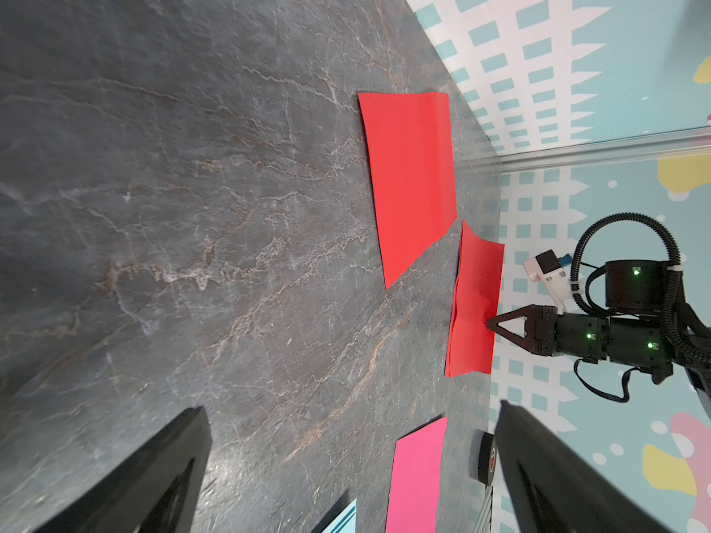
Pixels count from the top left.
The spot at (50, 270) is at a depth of 9.0 centimetres.
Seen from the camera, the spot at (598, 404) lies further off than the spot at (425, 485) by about 26.4 centimetres.
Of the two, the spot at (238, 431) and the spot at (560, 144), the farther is the spot at (560, 144).
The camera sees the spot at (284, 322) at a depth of 17.0 centimetres.
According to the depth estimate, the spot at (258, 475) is 16.0 centimetres from the camera.
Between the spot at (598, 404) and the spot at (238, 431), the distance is 75.6 centimetres.
